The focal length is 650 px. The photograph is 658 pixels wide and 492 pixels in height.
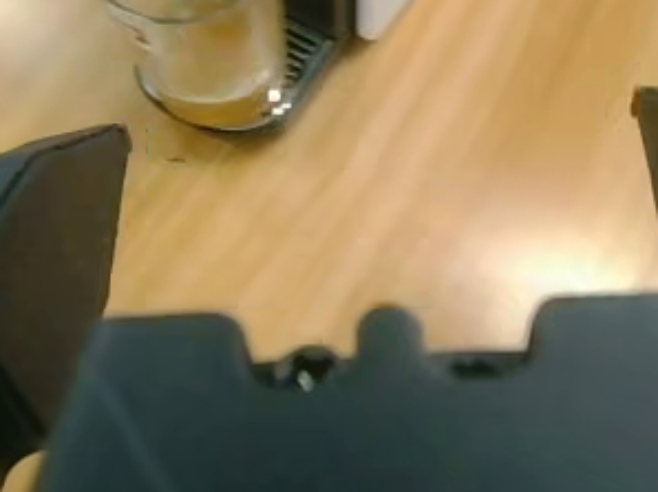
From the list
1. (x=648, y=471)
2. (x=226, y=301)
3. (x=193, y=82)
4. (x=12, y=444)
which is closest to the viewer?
(x=648, y=471)

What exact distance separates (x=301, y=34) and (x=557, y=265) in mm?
173

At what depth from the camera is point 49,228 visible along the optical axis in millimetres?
96

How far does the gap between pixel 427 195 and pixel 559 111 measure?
9.0 centimetres

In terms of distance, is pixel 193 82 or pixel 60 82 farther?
pixel 60 82

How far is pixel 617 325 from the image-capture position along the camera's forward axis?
0.181 ft

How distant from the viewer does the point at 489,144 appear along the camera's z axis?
13.19 inches

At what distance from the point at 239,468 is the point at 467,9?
35.9 cm

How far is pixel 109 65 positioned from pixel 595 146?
0.262m

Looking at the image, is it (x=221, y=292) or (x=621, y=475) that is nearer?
(x=621, y=475)

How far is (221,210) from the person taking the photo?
324 millimetres

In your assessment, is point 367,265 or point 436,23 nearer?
point 367,265

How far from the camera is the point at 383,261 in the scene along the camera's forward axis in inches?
12.42

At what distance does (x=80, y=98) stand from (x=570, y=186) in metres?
0.258

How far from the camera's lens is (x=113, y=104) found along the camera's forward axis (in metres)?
0.343

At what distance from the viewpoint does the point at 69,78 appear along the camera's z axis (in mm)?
348

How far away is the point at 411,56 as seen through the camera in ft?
1.157

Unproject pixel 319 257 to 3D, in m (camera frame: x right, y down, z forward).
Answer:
(-0.005, 0.005, 0.317)

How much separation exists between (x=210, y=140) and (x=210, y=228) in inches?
1.90

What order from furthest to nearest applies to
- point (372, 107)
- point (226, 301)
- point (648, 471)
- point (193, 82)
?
point (372, 107) → point (226, 301) → point (193, 82) → point (648, 471)

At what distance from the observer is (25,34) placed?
1.171 feet

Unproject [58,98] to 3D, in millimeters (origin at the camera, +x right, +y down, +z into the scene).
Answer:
(-140, -77, 344)

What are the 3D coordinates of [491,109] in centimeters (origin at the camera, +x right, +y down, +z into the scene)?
(8.7, -7.3, 34.2)
